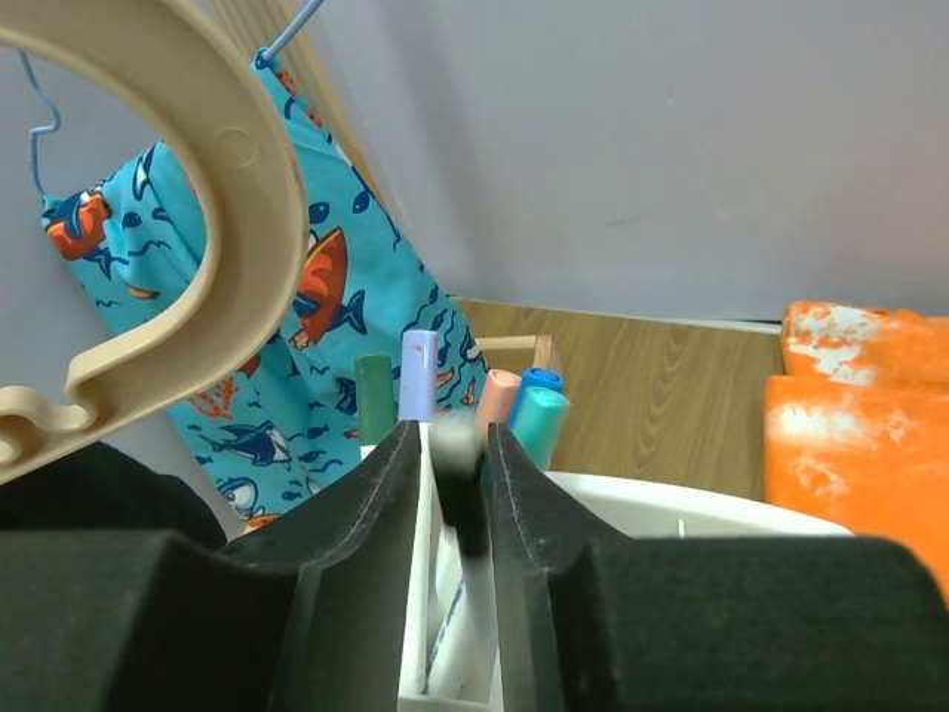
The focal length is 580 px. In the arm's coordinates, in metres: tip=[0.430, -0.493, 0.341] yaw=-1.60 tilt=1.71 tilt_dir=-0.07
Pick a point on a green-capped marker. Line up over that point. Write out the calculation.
Green-capped marker: pixel (371, 392)
Spot straight below the gripper: (458, 447)
Offset right in the picture ≈ -0.038 m
Offset up in the picture ≈ 0.048 m
Picture right, in the arm's axes = (cos(yaw), sin(yaw)) = (cos(-1.60), sin(-1.60)) = (-0.029, -1.000)
Picture up, in the arm's axes = (-sin(yaw), cos(yaw)) = (1.000, -0.029)
Move = offset right · picture right + offset up · picture up = -0.038 · (-0.029, -1.000) + 0.048 · (1.000, -0.029) = (0.049, 0.037) m
Goal = tip + move = (0.430, -0.493) + (0.049, 0.037) = (0.479, -0.456) m
Distance to move = √(0.049² + 0.037²) = 0.061 m
Lined up to begin with (within 0.02 m)? 0.061 ≥ 0.02, so no
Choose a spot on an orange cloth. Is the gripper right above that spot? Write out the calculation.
Orange cloth: pixel (857, 408)
Spot straight below the gripper: (458, 447)
Offset right in the picture ≈ 0.220 m
Offset up in the picture ≈ 0.193 m
Picture right, in the arm's axes = (cos(yaw), sin(yaw)) = (cos(-1.60), sin(-1.60)) = (-0.029, -1.000)
Picture up, in the arm's axes = (-sin(yaw), cos(yaw)) = (1.000, -0.029)
Move = offset right · picture right + offset up · picture up = 0.220 · (-0.029, -1.000) + 0.193 · (1.000, -0.029) = (0.187, -0.226) m
Goal = tip + move = (0.430, -0.493) + (0.187, -0.226) = (0.617, -0.719) m
Distance to move = √(0.187² + (-0.226)²) = 0.293 m
Lined up (within 0.02 m)? 0.293 ≥ 0.02, so no
